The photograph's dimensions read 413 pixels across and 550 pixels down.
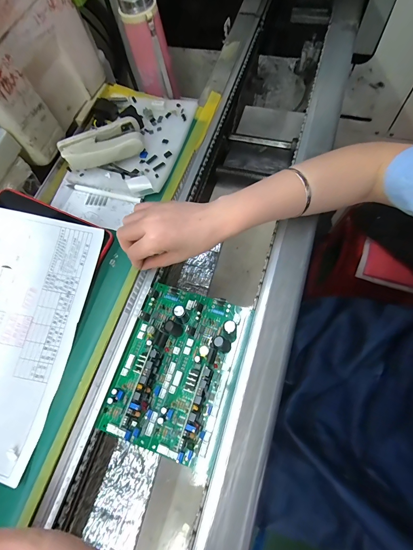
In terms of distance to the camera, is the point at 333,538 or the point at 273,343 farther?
the point at 333,538

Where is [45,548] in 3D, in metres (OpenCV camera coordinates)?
(-0.128, 0.217, 0.228)

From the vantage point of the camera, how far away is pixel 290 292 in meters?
0.34

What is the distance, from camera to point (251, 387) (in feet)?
1.01

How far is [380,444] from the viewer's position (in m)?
0.39

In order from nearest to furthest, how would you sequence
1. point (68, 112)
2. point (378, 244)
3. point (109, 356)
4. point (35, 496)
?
point (35, 496) < point (109, 356) < point (68, 112) < point (378, 244)

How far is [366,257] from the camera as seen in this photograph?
2.168 ft

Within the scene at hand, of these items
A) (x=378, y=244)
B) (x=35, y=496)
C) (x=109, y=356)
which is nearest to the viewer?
(x=35, y=496)

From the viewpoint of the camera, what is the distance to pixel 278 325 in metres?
0.34

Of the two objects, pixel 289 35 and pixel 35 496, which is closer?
pixel 35 496

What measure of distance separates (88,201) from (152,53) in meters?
0.30

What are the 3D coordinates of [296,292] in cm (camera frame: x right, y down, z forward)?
(10.8, 2.2, 34.5)

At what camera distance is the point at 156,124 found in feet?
1.51

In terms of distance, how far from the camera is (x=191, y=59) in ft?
2.20

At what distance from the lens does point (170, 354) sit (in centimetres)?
33.9

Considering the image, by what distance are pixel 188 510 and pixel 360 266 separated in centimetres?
57.9

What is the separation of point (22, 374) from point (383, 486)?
483 millimetres

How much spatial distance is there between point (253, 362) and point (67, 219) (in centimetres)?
29.5

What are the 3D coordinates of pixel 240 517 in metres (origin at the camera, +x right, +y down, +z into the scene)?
(0.031, 0.226, 0.268)

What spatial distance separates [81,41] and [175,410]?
2.088 feet

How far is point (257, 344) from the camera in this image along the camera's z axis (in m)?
0.32

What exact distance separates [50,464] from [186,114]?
49.2 cm
